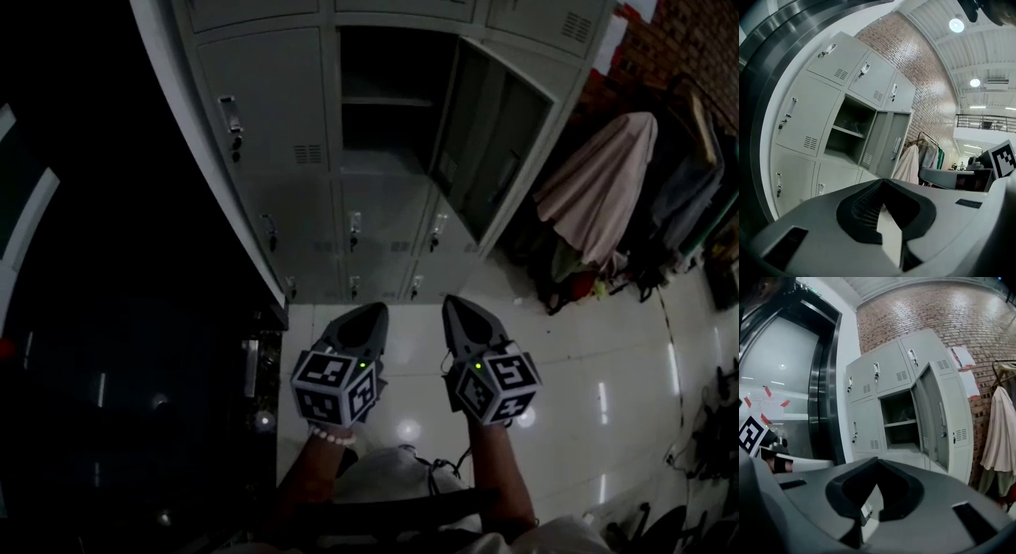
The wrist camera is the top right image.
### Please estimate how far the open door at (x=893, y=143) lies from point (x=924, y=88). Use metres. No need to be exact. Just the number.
1.90

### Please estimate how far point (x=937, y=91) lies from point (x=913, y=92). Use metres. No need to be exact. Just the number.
2.14

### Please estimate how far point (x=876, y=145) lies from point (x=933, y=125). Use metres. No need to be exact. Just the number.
2.18

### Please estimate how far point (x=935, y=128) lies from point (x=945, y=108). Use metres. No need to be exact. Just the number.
1.36

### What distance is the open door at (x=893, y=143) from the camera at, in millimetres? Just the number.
458

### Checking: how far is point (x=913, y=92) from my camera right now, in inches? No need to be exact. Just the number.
29

